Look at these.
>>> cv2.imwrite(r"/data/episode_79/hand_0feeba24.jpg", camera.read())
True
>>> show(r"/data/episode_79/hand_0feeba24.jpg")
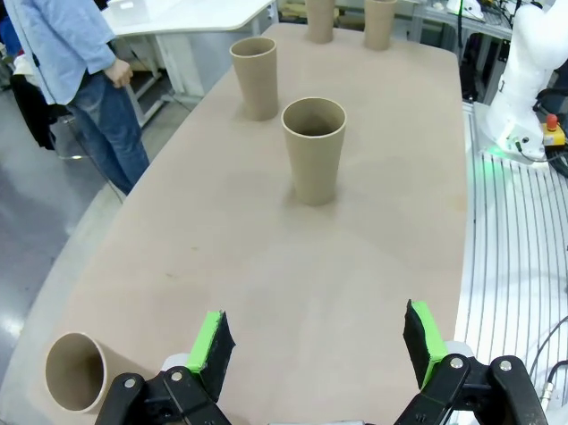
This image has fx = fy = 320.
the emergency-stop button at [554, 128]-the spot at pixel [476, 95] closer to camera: The emergency-stop button at [554, 128].
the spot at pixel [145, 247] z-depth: 509 mm.
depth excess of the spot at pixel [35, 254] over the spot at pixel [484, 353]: 1116 mm.
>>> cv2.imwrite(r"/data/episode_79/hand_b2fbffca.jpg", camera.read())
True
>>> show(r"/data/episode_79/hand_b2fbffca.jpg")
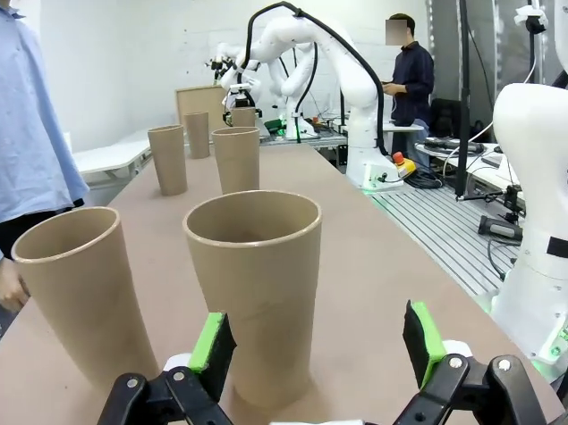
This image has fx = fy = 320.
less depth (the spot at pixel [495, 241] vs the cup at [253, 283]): The cup at [253, 283].
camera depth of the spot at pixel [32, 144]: 551 mm.
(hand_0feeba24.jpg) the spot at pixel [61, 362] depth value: 266 mm.
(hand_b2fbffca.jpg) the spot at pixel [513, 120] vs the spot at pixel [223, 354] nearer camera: The spot at pixel [223, 354].
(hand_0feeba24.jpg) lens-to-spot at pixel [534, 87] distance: 602 mm.
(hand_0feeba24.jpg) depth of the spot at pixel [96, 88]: 994 mm.
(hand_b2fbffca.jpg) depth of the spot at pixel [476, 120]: 3123 mm.
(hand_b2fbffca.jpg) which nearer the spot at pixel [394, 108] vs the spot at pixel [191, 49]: The spot at pixel [394, 108].
